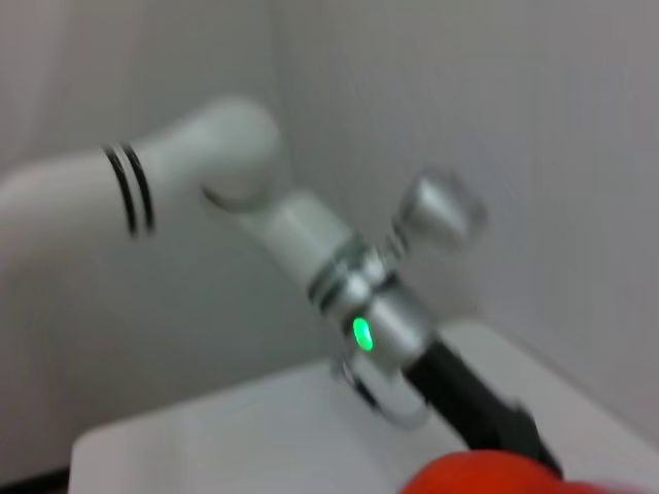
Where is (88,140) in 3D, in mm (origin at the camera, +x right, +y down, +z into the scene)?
(-588, -255, 1487)

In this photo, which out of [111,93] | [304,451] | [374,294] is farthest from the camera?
[111,93]

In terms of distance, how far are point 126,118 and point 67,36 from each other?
0.694ft

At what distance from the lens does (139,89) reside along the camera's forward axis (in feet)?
4.822

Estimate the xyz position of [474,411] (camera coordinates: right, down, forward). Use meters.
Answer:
(0.102, 0.121, 0.464)

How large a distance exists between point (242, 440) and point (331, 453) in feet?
0.363

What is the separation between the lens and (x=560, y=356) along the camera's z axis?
0.787 meters

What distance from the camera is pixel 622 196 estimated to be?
63.2 centimetres

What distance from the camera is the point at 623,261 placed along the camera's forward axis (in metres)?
0.655

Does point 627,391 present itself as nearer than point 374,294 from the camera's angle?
No

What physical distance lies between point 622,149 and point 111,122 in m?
1.207

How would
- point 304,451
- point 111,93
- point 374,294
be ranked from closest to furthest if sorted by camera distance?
1. point 374,294
2. point 304,451
3. point 111,93

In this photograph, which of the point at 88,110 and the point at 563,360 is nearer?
the point at 563,360

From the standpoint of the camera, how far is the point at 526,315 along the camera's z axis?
0.828 meters

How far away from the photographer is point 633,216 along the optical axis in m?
0.627

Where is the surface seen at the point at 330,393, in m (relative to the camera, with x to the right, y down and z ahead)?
(-0.008, 0.181, 0.777)

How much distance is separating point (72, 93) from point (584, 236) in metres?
1.201

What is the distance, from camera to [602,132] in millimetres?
630

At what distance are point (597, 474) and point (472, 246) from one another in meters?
0.362

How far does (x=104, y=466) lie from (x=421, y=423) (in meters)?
0.359

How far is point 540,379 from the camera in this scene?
2.533 feet

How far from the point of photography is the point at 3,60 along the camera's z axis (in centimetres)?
137.6

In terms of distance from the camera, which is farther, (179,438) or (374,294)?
(179,438)
